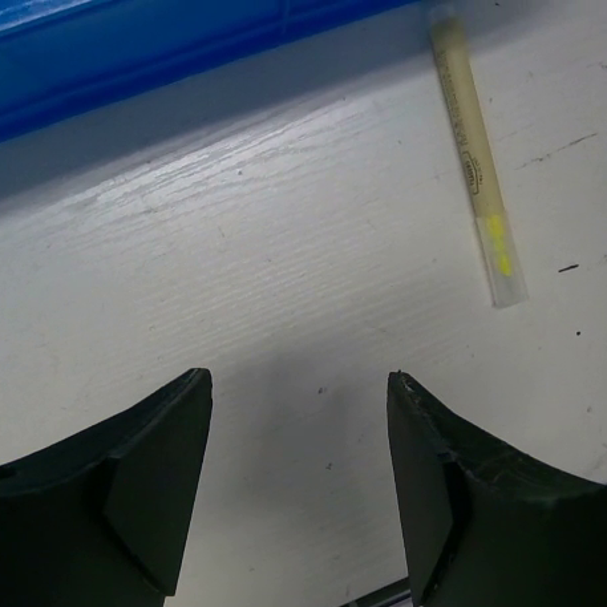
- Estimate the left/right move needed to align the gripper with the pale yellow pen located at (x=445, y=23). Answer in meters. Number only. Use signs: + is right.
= +0.054
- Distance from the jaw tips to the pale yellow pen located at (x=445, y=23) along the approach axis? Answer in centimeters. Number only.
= 13.4
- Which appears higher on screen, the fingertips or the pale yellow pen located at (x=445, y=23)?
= the pale yellow pen located at (x=445, y=23)
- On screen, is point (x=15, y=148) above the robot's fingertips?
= yes
